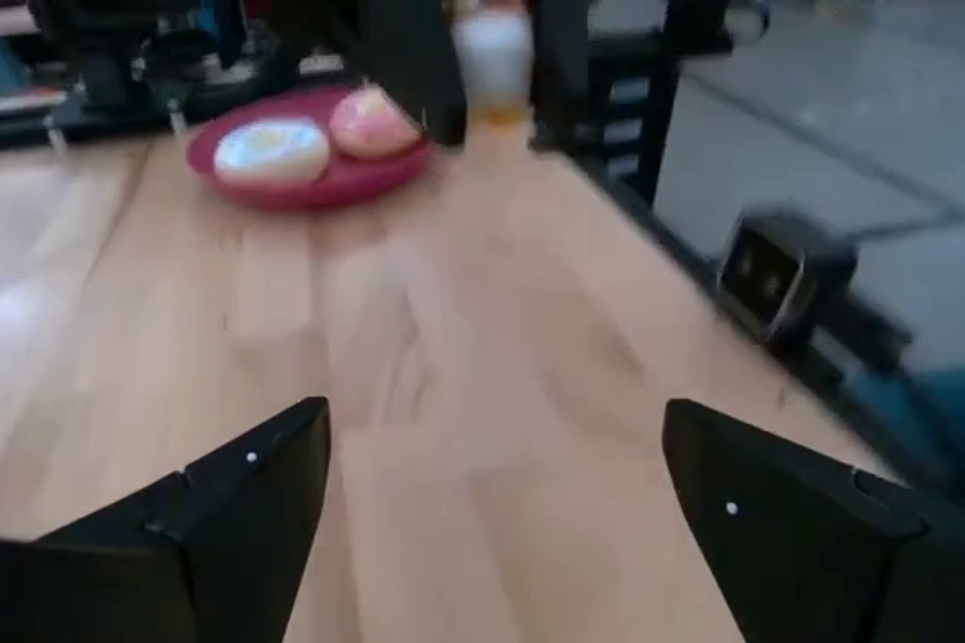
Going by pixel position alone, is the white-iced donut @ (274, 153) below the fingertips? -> no
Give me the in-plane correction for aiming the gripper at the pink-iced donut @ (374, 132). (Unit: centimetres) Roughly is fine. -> 7 centimeters to the left and 5 centimeters up
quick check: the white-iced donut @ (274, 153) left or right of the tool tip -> left
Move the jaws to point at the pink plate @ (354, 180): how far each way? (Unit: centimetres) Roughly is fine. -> 7 centimeters to the left and 2 centimeters up
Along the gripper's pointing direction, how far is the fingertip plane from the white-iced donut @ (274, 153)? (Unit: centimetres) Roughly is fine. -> 32 centimeters
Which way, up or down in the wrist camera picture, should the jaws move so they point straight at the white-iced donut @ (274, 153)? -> up
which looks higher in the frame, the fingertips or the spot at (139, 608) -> the fingertips
